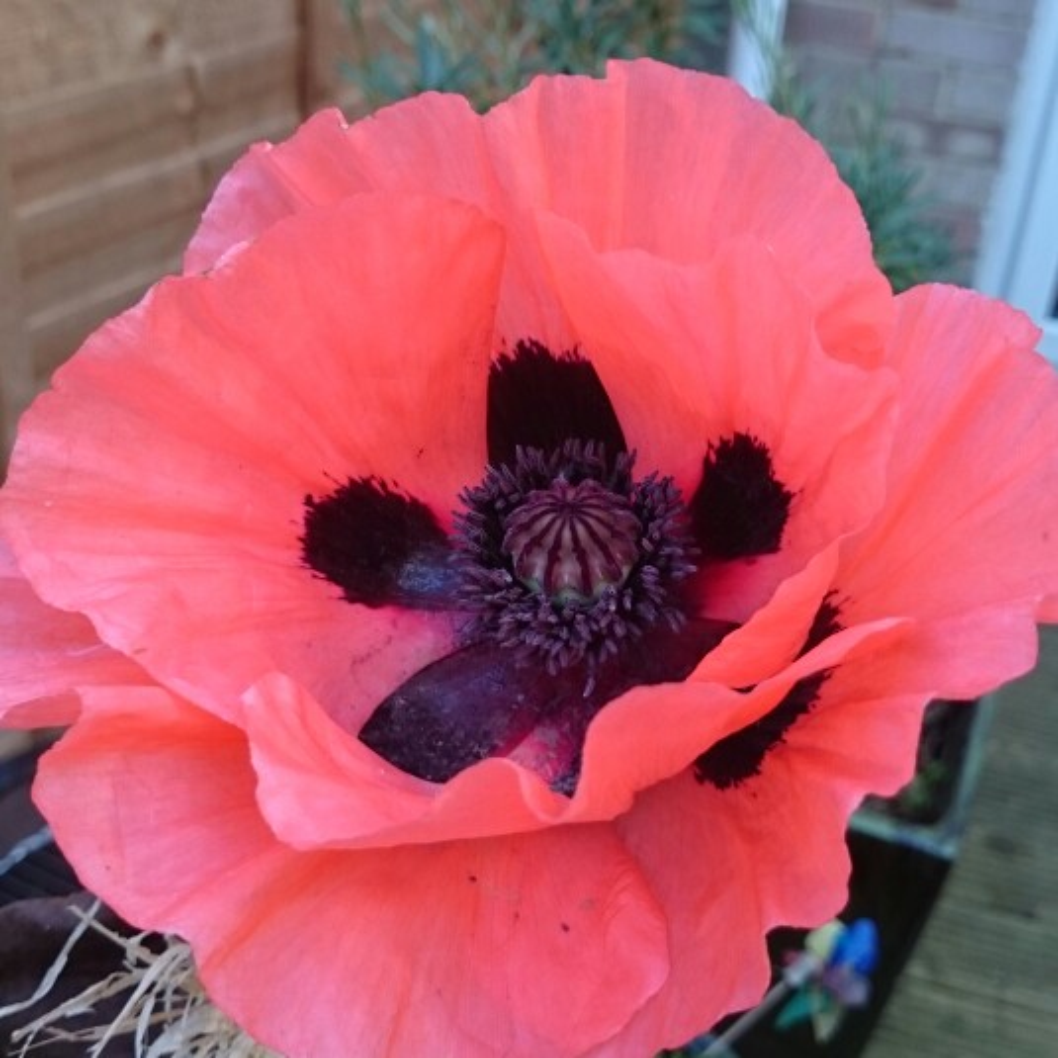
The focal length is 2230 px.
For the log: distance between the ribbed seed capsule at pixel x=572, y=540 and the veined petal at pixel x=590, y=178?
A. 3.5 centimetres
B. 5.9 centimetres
B

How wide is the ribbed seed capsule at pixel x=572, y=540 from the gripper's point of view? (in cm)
2.0 centimetres

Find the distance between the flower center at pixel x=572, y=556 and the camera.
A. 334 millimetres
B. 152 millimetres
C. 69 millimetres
A

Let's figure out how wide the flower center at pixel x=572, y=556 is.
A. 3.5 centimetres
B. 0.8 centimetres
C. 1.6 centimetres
A

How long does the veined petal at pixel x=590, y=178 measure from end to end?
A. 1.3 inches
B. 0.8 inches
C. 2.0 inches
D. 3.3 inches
D

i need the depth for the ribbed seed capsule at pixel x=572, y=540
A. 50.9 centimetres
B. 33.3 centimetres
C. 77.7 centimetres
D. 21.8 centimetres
B

